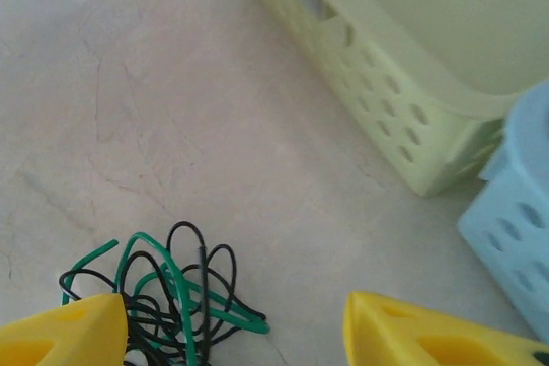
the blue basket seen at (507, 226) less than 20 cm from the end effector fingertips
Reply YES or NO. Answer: YES
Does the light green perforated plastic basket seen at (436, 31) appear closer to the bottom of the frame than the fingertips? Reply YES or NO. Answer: NO.
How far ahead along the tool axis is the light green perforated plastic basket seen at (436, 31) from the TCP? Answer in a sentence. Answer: Ignoring sideways offset, the light green perforated plastic basket seen at (436, 31) is ahead of the fingertips along the gripper's axis by 15.0 cm.
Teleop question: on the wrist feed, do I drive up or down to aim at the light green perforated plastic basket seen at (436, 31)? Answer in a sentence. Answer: As shown by the wrist cam, the gripper reaches the light green perforated plastic basket seen at (436, 31) in aim by moving up.
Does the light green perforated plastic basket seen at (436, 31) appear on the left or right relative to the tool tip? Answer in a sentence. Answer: In the photo, the light green perforated plastic basket seen at (436, 31) is found to the right of the gripper.
